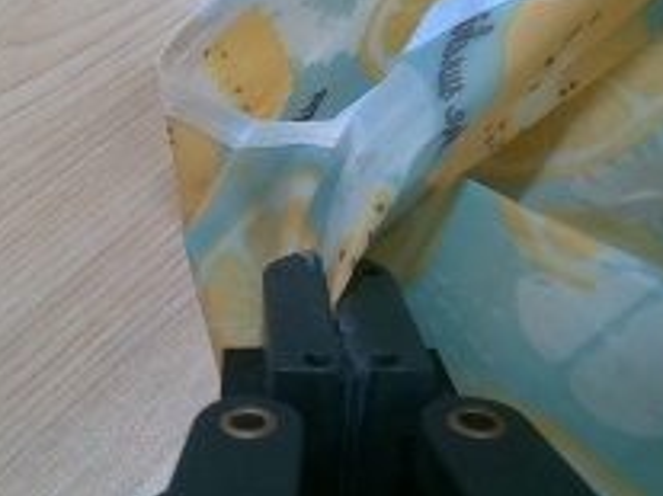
[INFO] point (520, 260) depth: 4.2 in
[INFO] shallower of point (120, 385) and point (430, 443): point (430, 443)
[INFO] sensor-to-point (212, 366) distance: 5.1 in
[INFO] distance from camera to point (123, 385): 5.1 in
[INFO] distance camera to point (193, 289): 5.2 in
